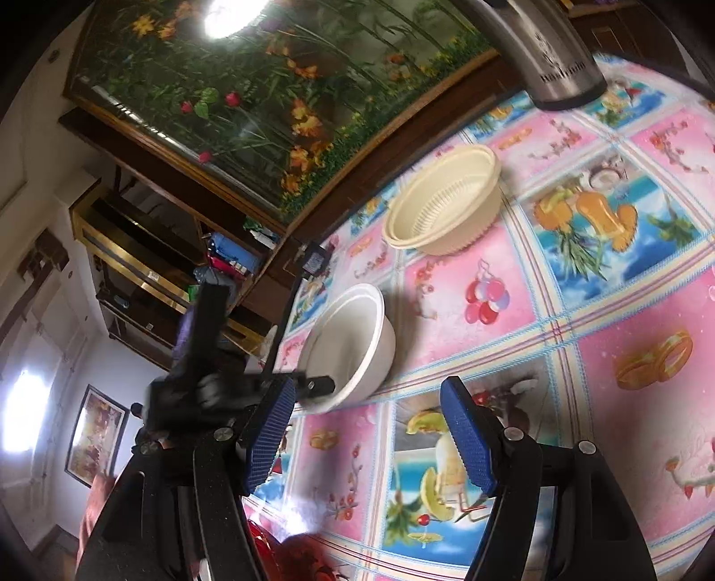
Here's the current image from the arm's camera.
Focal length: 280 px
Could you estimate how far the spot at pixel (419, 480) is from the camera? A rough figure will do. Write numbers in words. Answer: One hundred fifty-eight millimetres
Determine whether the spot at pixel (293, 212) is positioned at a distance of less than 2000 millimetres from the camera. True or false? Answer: True
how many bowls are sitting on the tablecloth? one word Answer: Two
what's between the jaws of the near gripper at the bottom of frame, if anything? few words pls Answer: nothing, jaws are open and empty
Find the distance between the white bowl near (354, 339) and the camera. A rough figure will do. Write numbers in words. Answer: Two hundred eighty-four millimetres
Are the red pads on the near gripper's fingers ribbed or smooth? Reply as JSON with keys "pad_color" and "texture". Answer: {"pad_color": "blue, not red", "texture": "ribbed"}
